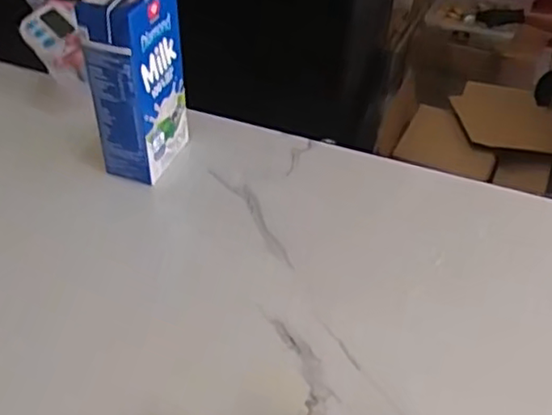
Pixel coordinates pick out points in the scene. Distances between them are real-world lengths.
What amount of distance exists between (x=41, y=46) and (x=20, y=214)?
18.9 cm

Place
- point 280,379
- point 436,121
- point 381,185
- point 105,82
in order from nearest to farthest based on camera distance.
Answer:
point 280,379 → point 105,82 → point 381,185 → point 436,121

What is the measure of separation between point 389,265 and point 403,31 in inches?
62.29

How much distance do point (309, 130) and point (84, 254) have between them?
0.88 metres

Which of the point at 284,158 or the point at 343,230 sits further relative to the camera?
the point at 284,158

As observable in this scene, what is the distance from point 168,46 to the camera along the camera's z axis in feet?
2.08

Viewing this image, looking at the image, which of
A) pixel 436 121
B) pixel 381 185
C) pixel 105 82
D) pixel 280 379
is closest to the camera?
pixel 280 379

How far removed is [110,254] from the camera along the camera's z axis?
0.71m

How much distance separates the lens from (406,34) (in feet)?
6.71

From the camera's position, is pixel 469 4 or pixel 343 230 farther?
pixel 469 4

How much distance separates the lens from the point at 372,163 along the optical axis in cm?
69.9

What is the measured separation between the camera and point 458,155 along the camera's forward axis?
174.4cm

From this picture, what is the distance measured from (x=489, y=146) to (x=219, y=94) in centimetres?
78.2

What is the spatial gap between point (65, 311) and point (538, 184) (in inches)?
55.45

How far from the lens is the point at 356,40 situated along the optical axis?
1453mm

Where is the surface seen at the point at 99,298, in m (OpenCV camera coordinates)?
(-0.196, 0.101, 0.709)

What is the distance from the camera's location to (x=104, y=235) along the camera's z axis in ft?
2.32

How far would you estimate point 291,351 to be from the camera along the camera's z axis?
53.9cm

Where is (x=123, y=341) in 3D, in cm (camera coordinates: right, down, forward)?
(-17.3, 15.2, 72.2)

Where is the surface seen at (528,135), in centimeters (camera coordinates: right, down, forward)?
(68.2, -19.4, 181.5)

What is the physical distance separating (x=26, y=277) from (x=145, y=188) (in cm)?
16.0

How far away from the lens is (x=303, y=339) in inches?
21.56

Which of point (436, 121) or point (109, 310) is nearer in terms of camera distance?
point (109, 310)
